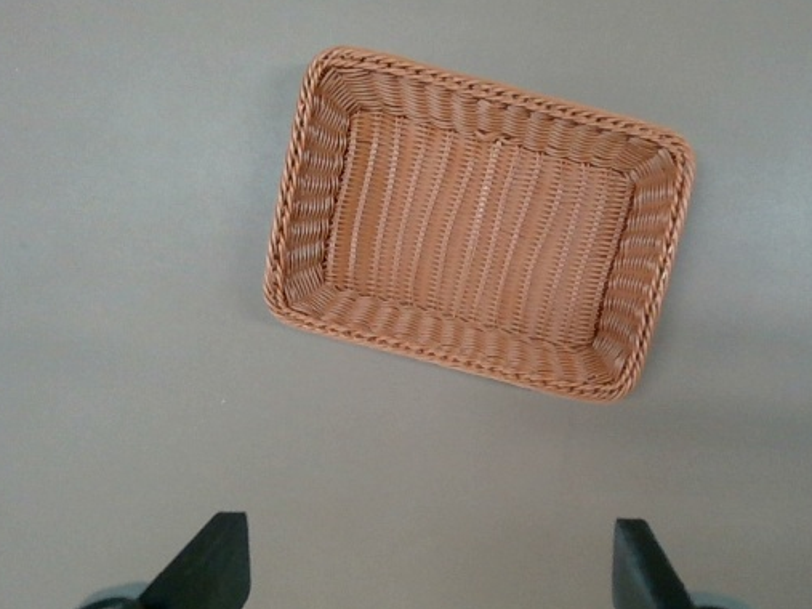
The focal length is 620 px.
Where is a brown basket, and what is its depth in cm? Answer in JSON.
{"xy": [478, 226], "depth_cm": 59.7}
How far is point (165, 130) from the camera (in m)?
0.593
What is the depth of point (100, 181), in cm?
60.0
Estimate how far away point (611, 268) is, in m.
0.601
